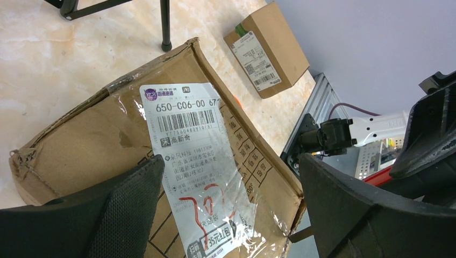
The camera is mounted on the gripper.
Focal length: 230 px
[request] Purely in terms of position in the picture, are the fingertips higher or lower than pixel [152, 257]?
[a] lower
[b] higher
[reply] [b] higher
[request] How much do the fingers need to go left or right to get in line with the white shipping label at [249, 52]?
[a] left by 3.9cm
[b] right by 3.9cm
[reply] [b] right by 3.9cm
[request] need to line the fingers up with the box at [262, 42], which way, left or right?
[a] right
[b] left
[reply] [a] right
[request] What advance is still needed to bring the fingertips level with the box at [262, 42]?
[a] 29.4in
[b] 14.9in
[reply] [b] 14.9in
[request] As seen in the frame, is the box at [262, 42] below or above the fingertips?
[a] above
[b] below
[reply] [a] above
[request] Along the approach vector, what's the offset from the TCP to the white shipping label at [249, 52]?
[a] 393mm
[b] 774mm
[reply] [a] 393mm
